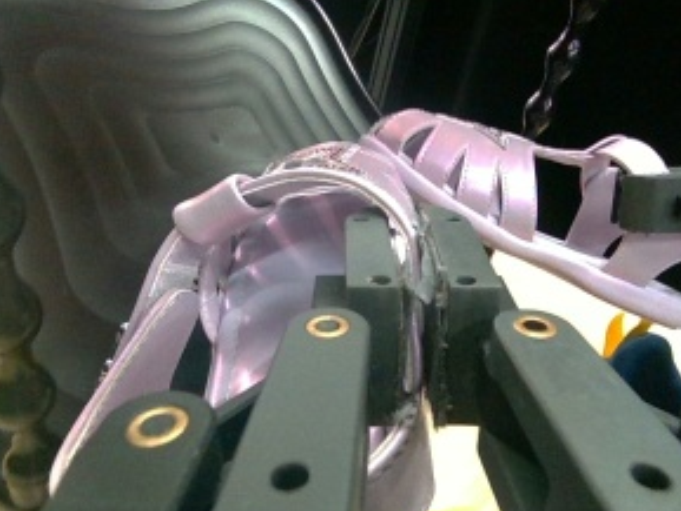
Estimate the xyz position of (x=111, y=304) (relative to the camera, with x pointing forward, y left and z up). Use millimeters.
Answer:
(206, 89, -19)

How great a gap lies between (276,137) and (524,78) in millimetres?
1247

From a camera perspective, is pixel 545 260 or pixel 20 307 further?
pixel 545 260

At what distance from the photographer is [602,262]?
223 mm

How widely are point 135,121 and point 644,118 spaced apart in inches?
46.14

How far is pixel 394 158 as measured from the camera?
0.210 meters

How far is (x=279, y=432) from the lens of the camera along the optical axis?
0.057 m

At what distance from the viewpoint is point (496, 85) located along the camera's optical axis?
4.643ft

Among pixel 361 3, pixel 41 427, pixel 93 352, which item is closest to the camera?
pixel 41 427

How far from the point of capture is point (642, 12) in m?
1.064

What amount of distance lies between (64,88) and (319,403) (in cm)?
24.3

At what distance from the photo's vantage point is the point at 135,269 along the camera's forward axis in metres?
0.218

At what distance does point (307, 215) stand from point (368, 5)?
5.271ft

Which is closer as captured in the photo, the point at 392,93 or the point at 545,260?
the point at 545,260

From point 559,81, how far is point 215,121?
0.181 m

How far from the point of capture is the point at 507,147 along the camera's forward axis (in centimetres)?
21.2

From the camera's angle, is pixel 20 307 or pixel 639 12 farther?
pixel 639 12

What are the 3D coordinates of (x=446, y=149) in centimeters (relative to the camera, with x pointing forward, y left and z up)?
(20.8, -4.4, 4.3)

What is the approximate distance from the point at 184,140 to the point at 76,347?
0.396ft

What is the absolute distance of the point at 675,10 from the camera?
3.331ft

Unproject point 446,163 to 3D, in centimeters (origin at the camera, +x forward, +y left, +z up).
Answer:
(20.7, -4.4, 3.8)

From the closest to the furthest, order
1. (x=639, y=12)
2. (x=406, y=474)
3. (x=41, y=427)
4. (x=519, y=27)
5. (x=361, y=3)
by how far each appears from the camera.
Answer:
(x=406, y=474) < (x=41, y=427) < (x=639, y=12) < (x=519, y=27) < (x=361, y=3)

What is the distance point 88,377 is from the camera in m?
0.186
